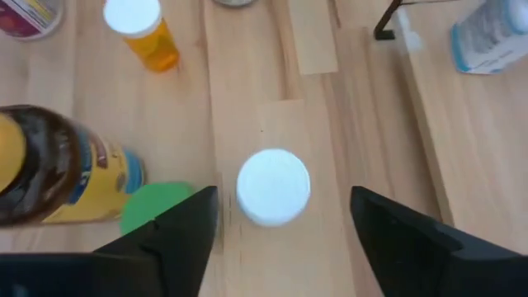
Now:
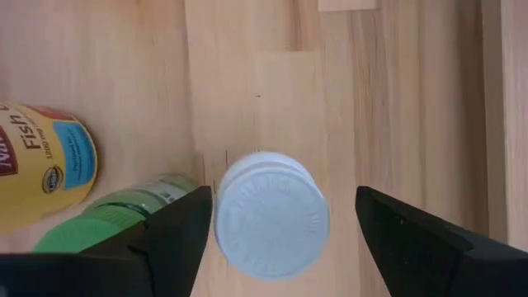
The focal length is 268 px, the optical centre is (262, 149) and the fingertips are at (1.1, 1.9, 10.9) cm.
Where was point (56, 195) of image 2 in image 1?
[120, 194]
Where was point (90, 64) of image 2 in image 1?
[143, 115]
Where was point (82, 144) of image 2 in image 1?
[136, 166]
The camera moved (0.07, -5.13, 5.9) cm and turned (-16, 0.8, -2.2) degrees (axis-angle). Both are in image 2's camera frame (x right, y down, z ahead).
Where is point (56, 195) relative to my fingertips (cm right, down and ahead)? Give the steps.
Match in image 1: (120, 194)
Lens distortion: small
Corrected for the turn = (120, 194) rotated by (16, -0.8, 2.2) degrees = (116, 113)
Parallax in y = 113 - 195 = -82 px
Pixels from centre = 113 - 149 = -36 px
Depth = (focal length * move down - pixels from centre * move ahead) / parallax = (268 * (-5.13) - (-36) * 5.9) / (-82) = (-1374.84 - (-212.4)) / (-82) = -1162.44 / (-82) = 14.2 cm
Right of the camera ~ -11.1 cm
Down from the camera ~ 2.4 cm
From the fingertips = (right, down, depth) - fingertips = (-11.1, 2.4, 14.2) - (1.1, 1.9, 10.9) = (-12.2, 0.5, 3.3) cm
Would closing now pinch that exact spot? no
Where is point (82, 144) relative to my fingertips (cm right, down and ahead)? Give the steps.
Match in image 1: (136, 166)
Lens distortion: small
Corrected for the turn = (136, 166) rotated by (16, -0.8, 2.2) degrees = (129, 85)
Parallax in y = 85 - 144 = -59 px
Pixels from centre = 85 - 149 = -64 px
Depth = (focal length * move down - pixels from centre * move ahead) / parallax = (268 * (-5.13) - (-64) * 5.9) / (-59) = (-1374.84 - (-377.6)) / (-59) = -997.24 / (-59) = 16.9 cm
Right of the camera = (x - centre x) * depth / focal length = (82 - 262) * 16.9 / 268 = -11.4 cm
Down from the camera = (y - centre y) * depth / focal length = (144 - 149) * 16.9 / 268 = -0.3 cm
From the fingertips = (right, down, depth) - fingertips = (-11.4, -0.3, 16.9) - (1.1, 1.9, 10.9) = (-12.5, -2.2, 6.0) cm
Would closing now pinch that exact spot? no
